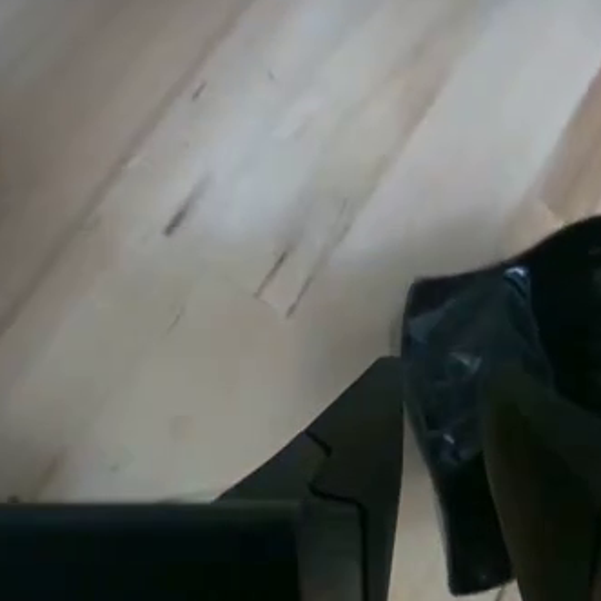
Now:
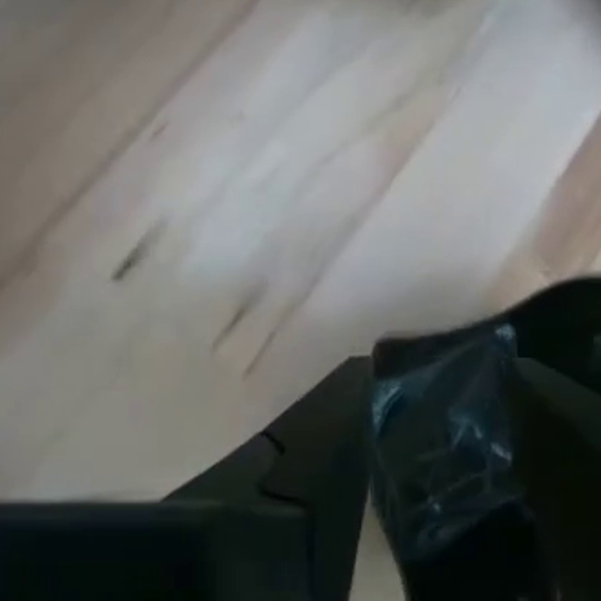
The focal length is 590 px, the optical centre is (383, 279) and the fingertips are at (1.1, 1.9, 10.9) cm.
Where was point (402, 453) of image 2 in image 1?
[422, 379]
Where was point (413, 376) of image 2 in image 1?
[428, 315]
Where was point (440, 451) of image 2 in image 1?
[451, 381]
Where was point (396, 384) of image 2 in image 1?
[418, 321]
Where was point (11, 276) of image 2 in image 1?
[74, 235]
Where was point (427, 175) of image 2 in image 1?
[445, 124]
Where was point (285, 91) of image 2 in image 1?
[310, 48]
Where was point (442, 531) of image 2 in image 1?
[460, 452]
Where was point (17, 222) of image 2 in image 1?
[76, 183]
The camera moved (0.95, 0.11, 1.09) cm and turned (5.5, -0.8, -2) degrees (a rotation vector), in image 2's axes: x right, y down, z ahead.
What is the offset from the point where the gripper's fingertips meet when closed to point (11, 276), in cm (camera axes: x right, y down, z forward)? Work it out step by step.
Match in image 1: (74, 235)
Lens distortion: small
Without the rotation = (74, 235) rotated by (-5.5, 0.8, 2) degrees = (86, 281)
Disparity in x = 86 − 11 = 75 px
Pixels from centre = 86 − 383 = -297 px
Depth = (focal length × move right − pixels from centre × move ahead) / disparity = (590 × 0.95 − (-297) × 1.09) / 75 = (560.5 − (-323.73)) / 75 = 884.23 / 75 = 11.8 cm
Right of the camera = (x − centre x) × depth / focal length = (11 − 383) × 11.8 / 590 = -7.4 cm
Down from the camera = (y − centre y) × depth / focal length = (276 − 279) × 11.8 / 590 = -0.1 cm
Offset = (right, down, depth) − fingertips = (-7.4, -0.1, 11.8) − (1.1, 1.9, 10.9) = (-8.5, -2.0, 0.9) cm
Would the fingertips close on that exact spot? no
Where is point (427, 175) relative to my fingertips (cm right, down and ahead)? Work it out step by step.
Match in image 1: (445, 124)
Lens distortion: small
Without the rotation = (445, 124) rotated by (-5.5, 0.8, 2) degrees = (456, 185)
Disparity in x = 456 − 427 = 29 px
Pixels from centre = 456 − 383 = 73 px
Depth = (focal length × move right − pixels from centre × move ahead) / disparity = (590 × 0.95 − 73 × 1.09) / 29 = (560.5 − 79.57) / 29 = 480.93 / 29 = 16.6 cm
Right of the camera = (x − centre x) × depth / focal length = (427 − 383) × 16.6 / 590 = 1.2 cm
Down from the camera = (y − centre y) × depth / focal length = (175 − 279) × 16.6 / 590 = -2.9 cm
Offset = (right, down, depth) − fingertips = (1.2, -2.9, 16.6) − (1.1, 1.9, 10.9) = (0.1, -4.8, 5.7) cm
Would the fingertips close on that exact spot? no
